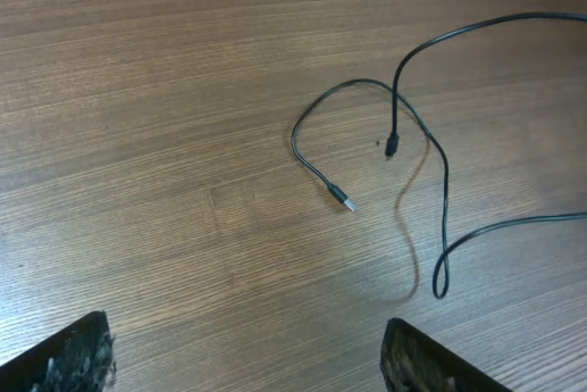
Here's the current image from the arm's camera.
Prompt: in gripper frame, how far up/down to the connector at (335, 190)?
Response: down by 70 mm

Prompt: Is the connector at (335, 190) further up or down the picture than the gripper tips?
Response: up

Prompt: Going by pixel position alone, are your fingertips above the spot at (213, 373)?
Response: yes

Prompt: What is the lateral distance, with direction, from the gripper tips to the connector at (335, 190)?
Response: right by 80 mm

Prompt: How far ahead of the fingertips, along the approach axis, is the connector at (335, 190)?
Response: 248 mm

